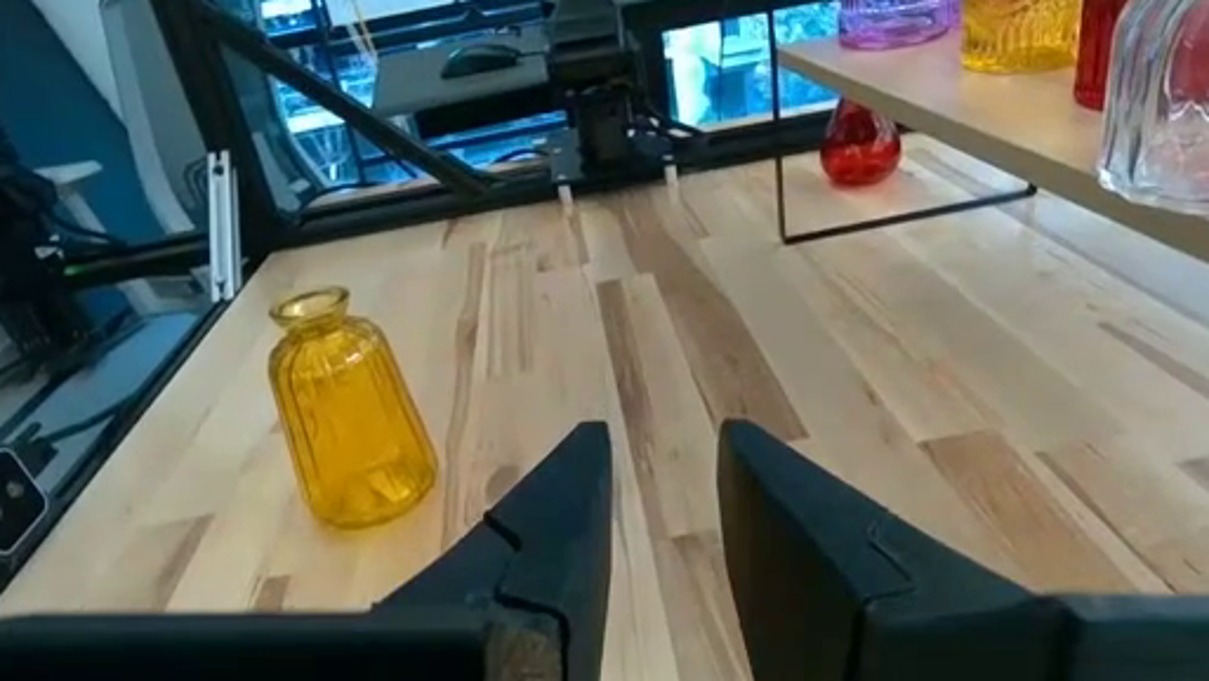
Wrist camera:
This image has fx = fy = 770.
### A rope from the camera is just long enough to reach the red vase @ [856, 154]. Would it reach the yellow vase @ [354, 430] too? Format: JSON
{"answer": "yes"}

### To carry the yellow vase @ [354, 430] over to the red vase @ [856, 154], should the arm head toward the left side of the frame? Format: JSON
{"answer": "no"}

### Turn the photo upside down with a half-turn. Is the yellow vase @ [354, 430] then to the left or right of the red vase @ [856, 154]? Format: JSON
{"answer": "right"}

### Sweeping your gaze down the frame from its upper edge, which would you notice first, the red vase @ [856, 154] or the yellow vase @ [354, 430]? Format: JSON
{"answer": "the red vase"}

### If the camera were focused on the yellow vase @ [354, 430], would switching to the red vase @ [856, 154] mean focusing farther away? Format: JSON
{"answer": "yes"}

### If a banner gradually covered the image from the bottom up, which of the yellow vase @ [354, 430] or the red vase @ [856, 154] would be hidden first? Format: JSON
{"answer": "the yellow vase"}

